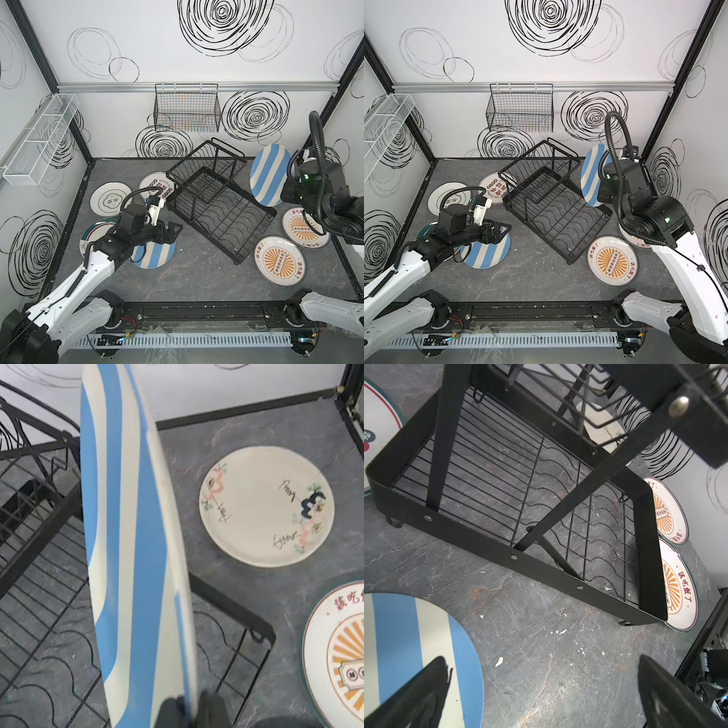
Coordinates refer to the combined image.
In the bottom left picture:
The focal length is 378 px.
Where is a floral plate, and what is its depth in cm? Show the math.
Location: (267, 507)
Endpoints: (198, 507), (334, 507)
Span in the image = 334 − 198 = 136 px
True span ≈ 19.8 cm
Depth = focal length × true span / span in the image = 378 × 19.8 / 136 = 55.0 cm
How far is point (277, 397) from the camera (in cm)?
71.8
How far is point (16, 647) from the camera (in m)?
0.500
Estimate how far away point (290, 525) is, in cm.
54.9
